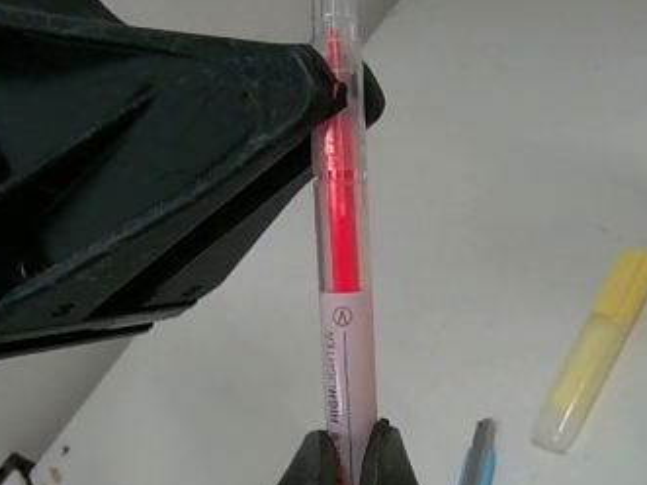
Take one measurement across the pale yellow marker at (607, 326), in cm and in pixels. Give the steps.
Physical span ≈ 11.9 cm
Edge pixels: (545, 449), (646, 252)
Span in pixels = sqrt((646 - 545)^2 + (449 - 252)^2) = 221 px
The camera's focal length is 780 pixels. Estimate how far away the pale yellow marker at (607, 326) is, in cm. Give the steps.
Depth = focal length * physical span / span in pixels = 780 * 11.9 / 221 = 42.0 cm
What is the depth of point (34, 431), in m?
0.772
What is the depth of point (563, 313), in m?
0.443
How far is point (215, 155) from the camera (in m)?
0.138
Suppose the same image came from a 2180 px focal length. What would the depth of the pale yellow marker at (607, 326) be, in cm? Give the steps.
Depth = focal length * physical span / span in pixels = 2180 * 11.9 / 221 = 117.4 cm
